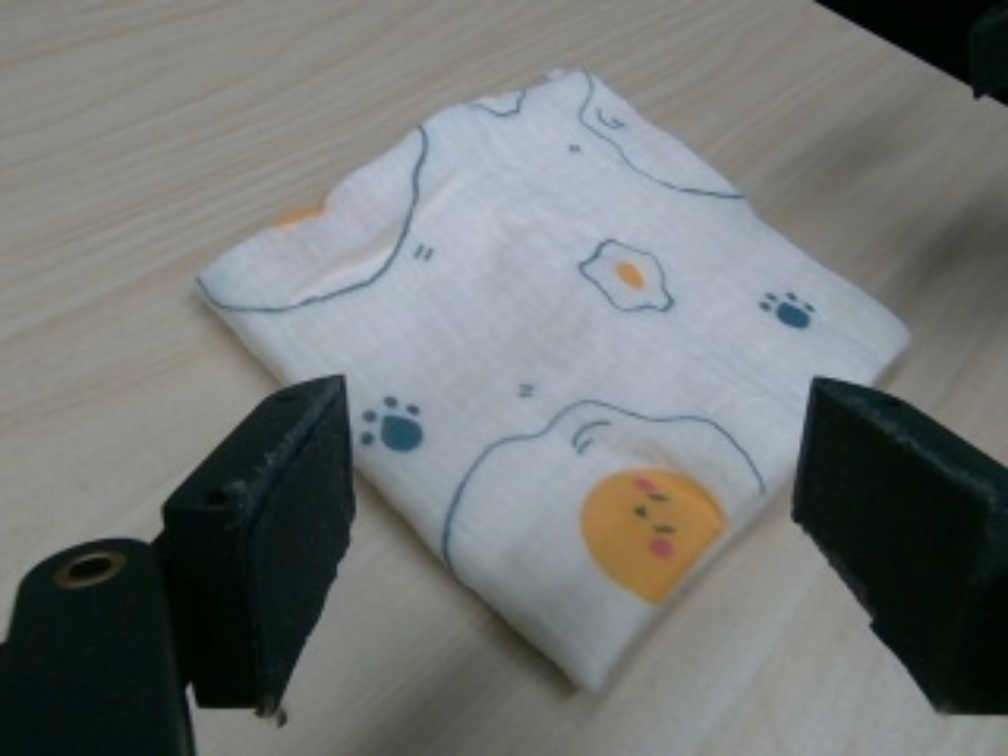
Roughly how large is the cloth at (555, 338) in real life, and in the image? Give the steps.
Actual size ≈ 14.0 cm
Endpoints: (365, 166), (750, 515)
Size in the image = √((750 − 365)² + (515 − 166)²) = 520 px
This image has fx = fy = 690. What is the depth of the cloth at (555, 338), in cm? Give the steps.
Depth = focal length × actual size / size in the image = 690 × 14.0 / 520 = 18.6 cm
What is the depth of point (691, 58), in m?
0.31
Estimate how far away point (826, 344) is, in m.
0.20
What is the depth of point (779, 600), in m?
0.17
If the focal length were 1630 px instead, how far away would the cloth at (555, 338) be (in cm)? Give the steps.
Depth = focal length × actual size / size in the image = 1630 × 14.0 / 520 = 43.9 cm
